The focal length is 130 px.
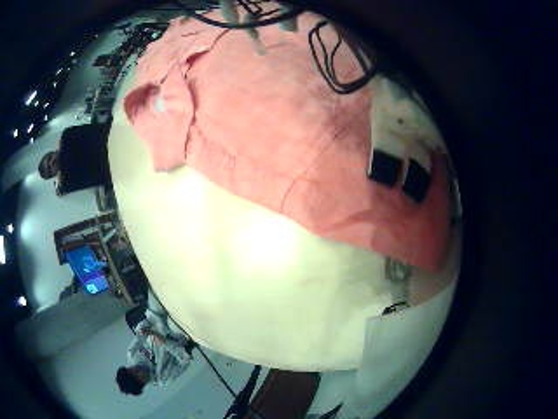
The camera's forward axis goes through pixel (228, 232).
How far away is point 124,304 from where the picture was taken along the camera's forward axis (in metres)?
1.69

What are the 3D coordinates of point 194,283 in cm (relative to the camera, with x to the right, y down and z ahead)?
(-4.8, 7.4, 17.7)

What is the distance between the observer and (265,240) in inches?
3.86

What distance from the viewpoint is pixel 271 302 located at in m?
0.11

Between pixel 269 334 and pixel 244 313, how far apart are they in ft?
0.14

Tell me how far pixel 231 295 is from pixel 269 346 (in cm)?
9.6

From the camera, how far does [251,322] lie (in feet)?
0.45

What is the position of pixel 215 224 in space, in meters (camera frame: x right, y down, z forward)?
(-0.012, -0.008, 0.122)

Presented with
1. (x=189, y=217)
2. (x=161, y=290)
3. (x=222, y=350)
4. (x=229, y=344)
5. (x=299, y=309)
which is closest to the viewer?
(x=299, y=309)

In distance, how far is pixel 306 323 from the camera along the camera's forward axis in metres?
0.10

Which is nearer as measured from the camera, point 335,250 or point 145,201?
point 335,250

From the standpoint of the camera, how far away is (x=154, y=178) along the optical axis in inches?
6.34

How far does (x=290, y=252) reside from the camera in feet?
0.29

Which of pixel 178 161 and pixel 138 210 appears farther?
pixel 138 210

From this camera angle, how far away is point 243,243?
111 mm

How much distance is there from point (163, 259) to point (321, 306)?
0.769 ft

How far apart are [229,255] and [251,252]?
0.083ft

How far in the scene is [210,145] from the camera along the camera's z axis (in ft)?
0.31

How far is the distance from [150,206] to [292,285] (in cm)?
21.5

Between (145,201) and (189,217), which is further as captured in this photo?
(145,201)

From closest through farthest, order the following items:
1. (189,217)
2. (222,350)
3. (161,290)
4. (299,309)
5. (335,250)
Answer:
1. (335,250)
2. (299,309)
3. (189,217)
4. (222,350)
5. (161,290)

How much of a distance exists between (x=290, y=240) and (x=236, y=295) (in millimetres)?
89

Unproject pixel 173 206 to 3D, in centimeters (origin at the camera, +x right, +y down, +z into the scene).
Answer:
(-6.7, -3.1, 15.2)
